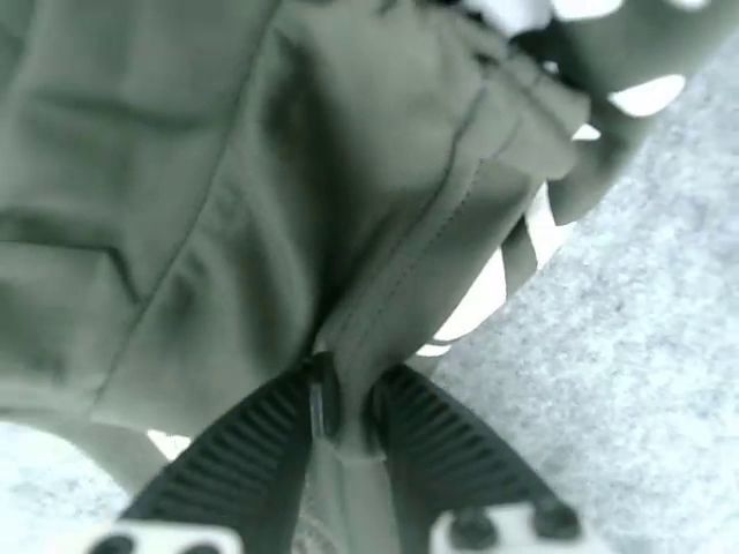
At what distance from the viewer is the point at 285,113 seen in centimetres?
11.1

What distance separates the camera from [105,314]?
0.117 metres

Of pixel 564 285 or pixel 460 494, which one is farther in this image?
pixel 564 285

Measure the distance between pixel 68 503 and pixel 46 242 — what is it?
0.105 m

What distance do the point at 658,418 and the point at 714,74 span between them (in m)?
0.100

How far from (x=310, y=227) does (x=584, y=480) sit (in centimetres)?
12.7

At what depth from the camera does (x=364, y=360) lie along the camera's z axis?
0.388ft

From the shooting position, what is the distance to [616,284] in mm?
144

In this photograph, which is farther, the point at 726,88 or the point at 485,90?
the point at 726,88

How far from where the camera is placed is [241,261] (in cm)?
12.0

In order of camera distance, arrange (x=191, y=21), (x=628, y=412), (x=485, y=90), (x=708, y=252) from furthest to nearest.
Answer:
(x=628, y=412) → (x=708, y=252) → (x=191, y=21) → (x=485, y=90)

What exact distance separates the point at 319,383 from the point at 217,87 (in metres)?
0.068

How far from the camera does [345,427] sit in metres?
0.121

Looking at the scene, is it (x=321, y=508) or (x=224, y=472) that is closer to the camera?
(x=224, y=472)

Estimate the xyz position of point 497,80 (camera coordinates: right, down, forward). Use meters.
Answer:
(0.019, -0.029, 0.075)

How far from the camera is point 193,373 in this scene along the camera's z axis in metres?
0.120

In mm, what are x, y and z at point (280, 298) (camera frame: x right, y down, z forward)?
(-20, 4, 121)

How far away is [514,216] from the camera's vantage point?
0.108m

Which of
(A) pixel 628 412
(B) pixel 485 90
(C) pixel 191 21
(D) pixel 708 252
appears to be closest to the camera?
(B) pixel 485 90

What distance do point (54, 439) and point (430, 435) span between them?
12.9 centimetres

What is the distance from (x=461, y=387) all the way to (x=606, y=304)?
0.156 feet

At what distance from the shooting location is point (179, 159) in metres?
0.117

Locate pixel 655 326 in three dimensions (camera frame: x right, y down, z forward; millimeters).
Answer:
(82, 13, 149)
